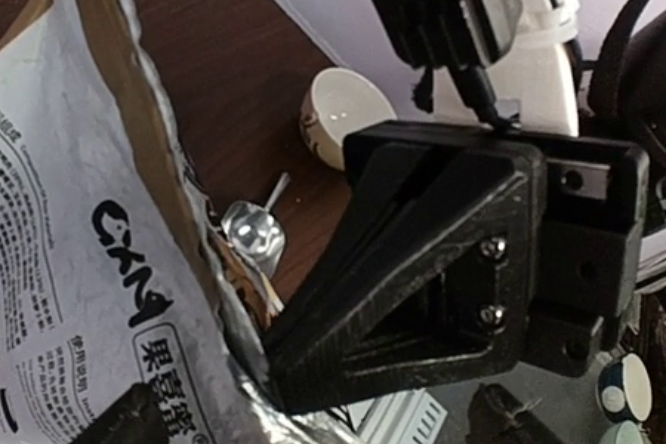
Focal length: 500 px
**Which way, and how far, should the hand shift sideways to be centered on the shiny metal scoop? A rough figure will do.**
6 cm left or so.

